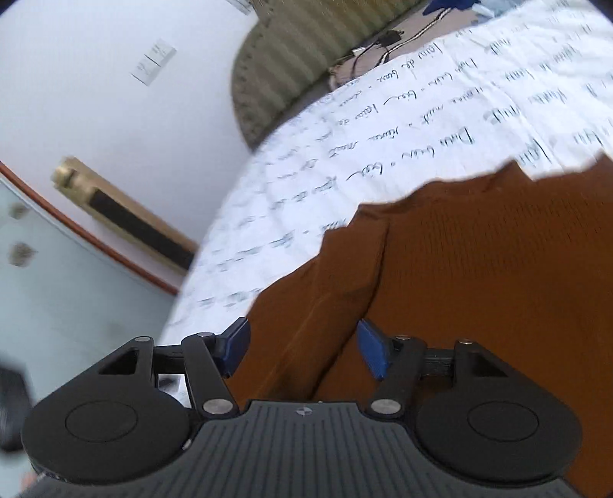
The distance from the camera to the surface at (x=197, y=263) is 0.584 metres.
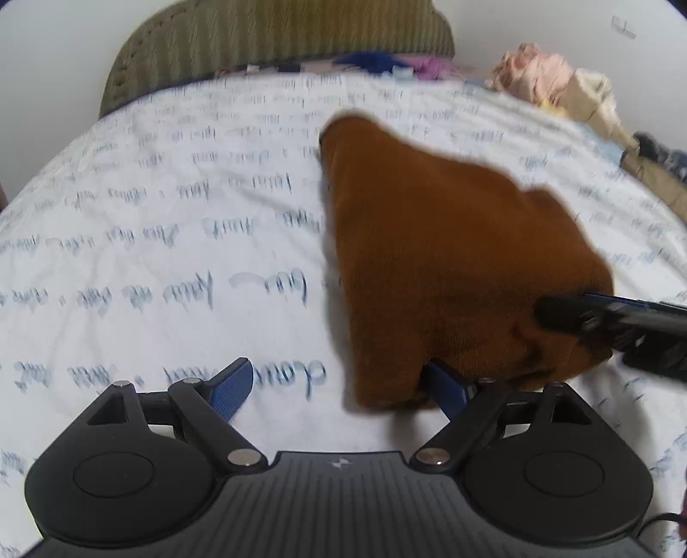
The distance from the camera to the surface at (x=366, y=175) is 0.205 metres.
